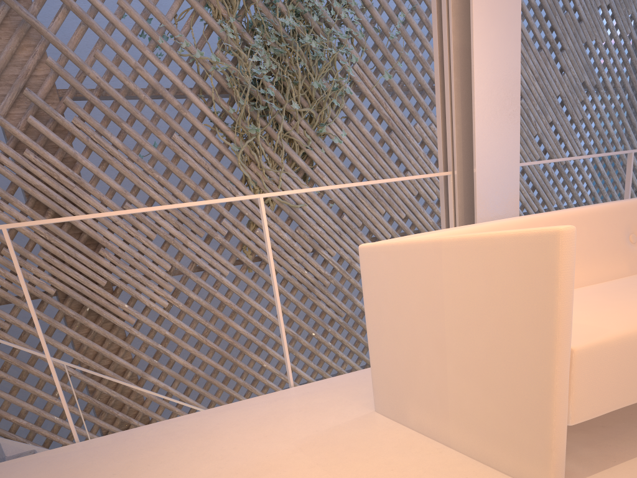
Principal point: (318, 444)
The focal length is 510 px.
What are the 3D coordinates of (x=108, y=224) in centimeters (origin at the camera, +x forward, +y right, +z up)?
(233, -95, 100)

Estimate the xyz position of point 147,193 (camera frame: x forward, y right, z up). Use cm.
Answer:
(238, -80, 117)

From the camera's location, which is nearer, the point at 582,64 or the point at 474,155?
the point at 474,155

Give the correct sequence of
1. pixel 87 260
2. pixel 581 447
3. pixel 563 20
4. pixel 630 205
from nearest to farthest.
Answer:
1. pixel 581 447
2. pixel 630 205
3. pixel 87 260
4. pixel 563 20

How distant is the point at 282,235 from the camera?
2.75 metres

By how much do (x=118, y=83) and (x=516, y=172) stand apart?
10.5 ft

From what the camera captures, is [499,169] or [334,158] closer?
[499,169]

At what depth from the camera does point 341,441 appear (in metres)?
1.00

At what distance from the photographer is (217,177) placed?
98.7 inches

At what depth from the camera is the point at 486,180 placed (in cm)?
137

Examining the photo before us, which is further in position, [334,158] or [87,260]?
[334,158]

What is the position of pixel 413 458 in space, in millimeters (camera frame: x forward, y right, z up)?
(887, 166, -23)

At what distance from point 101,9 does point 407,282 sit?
2207 mm

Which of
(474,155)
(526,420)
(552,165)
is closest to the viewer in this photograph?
(526,420)

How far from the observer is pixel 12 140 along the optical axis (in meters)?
2.12

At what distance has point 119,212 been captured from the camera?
3.71ft

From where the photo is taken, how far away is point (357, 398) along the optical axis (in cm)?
125

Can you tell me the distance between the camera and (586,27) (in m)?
3.44

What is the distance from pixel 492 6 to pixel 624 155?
140 inches

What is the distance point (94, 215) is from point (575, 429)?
1.07 meters

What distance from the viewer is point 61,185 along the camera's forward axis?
2.20 m

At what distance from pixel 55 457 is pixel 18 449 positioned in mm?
1446

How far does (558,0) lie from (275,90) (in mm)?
2246
